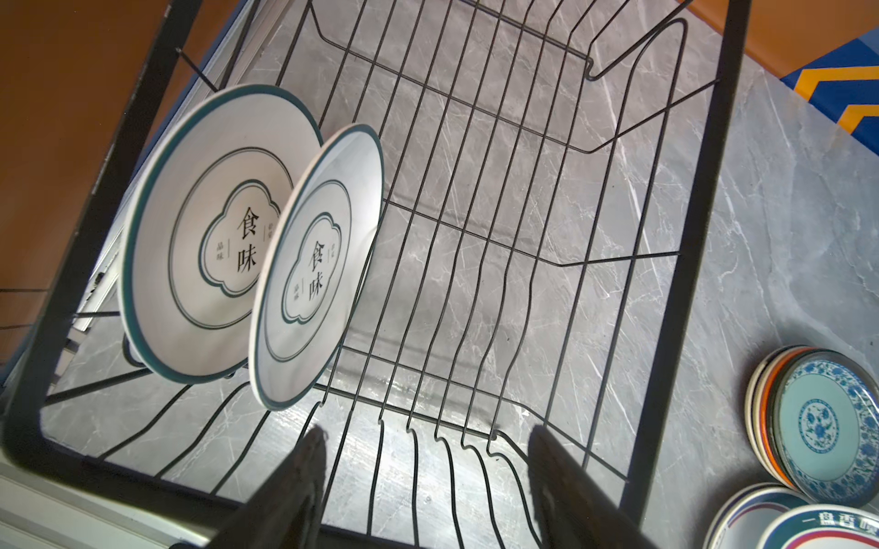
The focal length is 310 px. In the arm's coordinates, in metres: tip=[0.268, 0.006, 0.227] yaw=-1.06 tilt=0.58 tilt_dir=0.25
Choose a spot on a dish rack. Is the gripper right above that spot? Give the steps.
Dish rack: at (520, 292)
Going straight down, the gripper lands at: (389, 345)
Error right in the picture ~ 0.138 m
Error up in the picture ~ 0.049 m
Picture right, in the arm's axes = (cos(yaw), sin(yaw)) = (cos(-1.06), sin(-1.06)) = (0.489, -0.872)
Picture up, in the arm's axes = (-sin(yaw), cos(yaw)) = (0.872, 0.489)
Move = error right * picture right + error up * picture up = 0.138 * (0.489, -0.872) + 0.049 * (0.872, 0.489) = (0.110, -0.096) m
Target = tip + move = (0.268, 0.006) + (0.110, -0.096) = (0.378, -0.090) m
Length of the move = sqrt(0.110**2 + (-0.096)**2) = 0.146 m
Lined up (within 0.02 m)? 0.146 >= 0.02, so no
